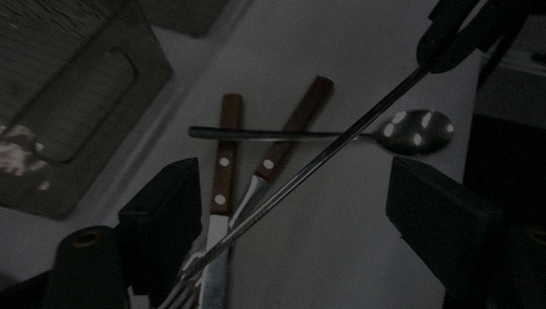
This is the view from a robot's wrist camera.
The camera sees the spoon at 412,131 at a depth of 19 cm.
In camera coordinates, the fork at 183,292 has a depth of 17 cm.
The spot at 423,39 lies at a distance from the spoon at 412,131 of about 7 cm.
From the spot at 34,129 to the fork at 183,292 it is 13 cm.
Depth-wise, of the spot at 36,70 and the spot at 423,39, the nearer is the spot at 423,39.
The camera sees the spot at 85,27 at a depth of 25 cm.
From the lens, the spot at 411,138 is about 19 cm away.
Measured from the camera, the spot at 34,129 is 15 cm away.
